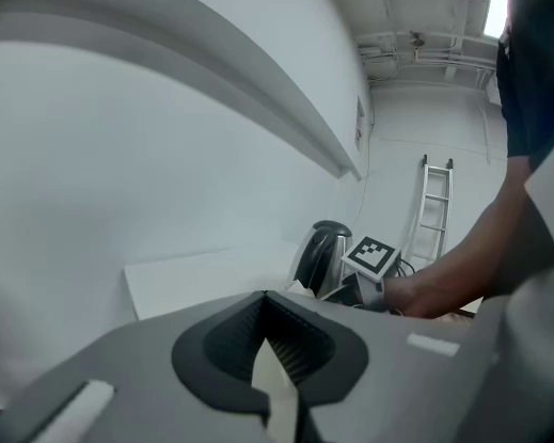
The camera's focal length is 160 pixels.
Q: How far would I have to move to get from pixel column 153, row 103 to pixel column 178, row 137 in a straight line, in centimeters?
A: 12.2
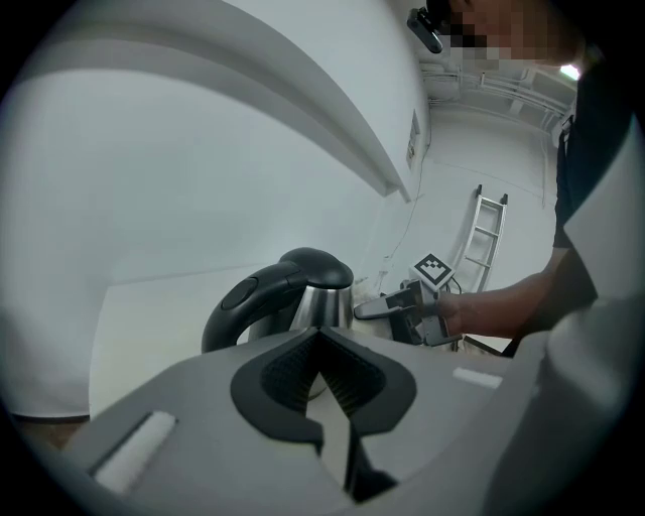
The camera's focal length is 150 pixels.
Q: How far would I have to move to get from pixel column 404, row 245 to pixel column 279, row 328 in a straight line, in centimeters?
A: 206.7
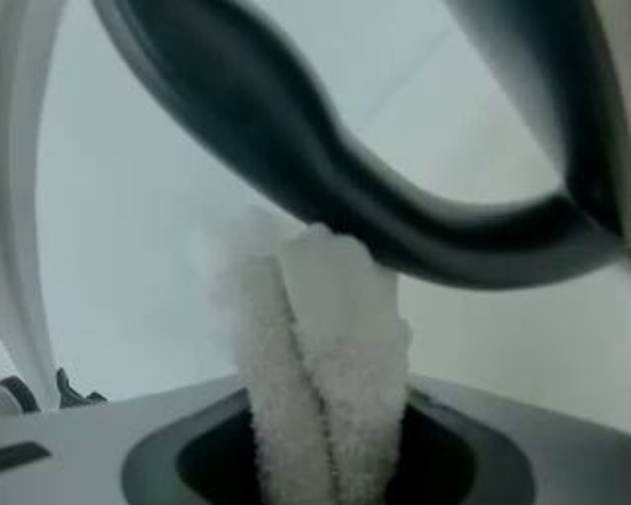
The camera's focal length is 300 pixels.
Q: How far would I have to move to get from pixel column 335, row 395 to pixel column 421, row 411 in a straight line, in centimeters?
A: 2.4
